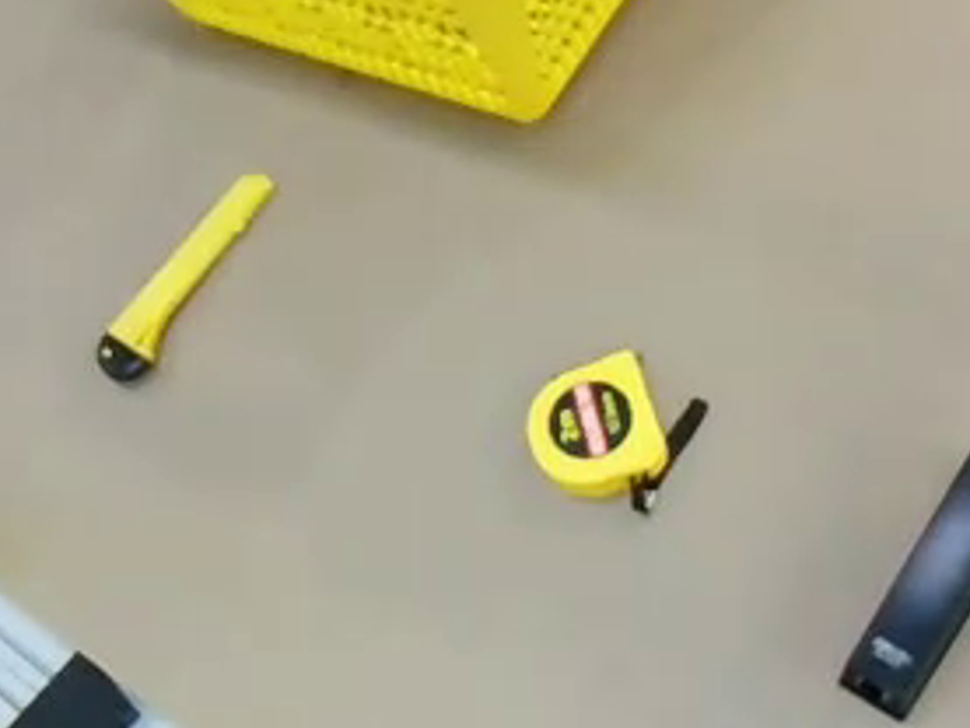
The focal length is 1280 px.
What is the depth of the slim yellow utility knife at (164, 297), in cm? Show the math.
True size ~ 14.5 cm
Edge pixels: (110, 377), (248, 175)
Apparent size = sqrt((248 - 110)**2 + (377 - 175)**2) = 245 px
Distance = focal length * true size / apparent size = 1280 * 14.5 / 245 = 75.8 cm
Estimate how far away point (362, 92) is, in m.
0.768
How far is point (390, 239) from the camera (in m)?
0.714
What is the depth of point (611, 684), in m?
0.547
